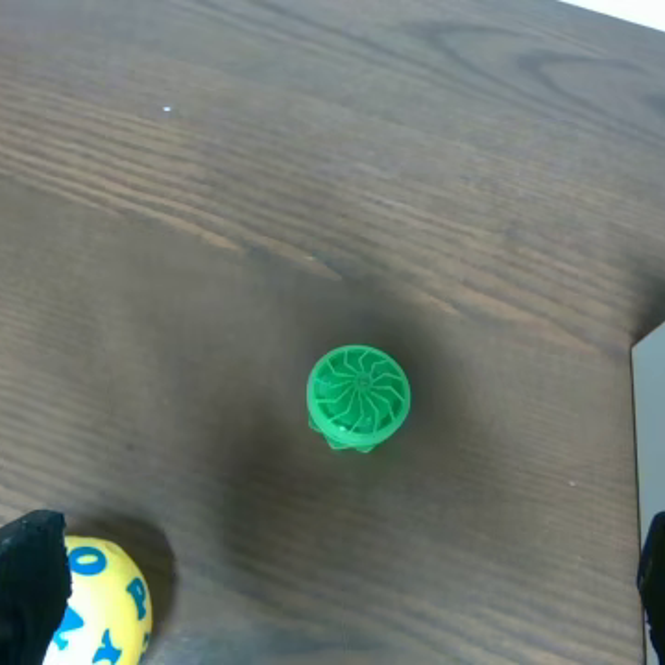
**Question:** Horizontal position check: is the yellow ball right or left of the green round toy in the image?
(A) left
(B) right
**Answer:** A

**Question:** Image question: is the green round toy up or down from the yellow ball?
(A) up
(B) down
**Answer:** A

